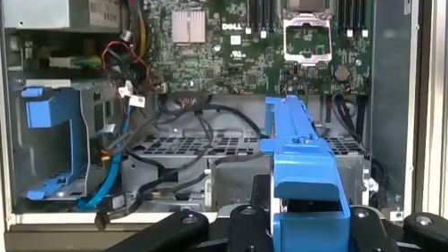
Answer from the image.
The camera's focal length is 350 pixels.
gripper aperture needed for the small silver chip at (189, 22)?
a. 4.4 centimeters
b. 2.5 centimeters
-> a
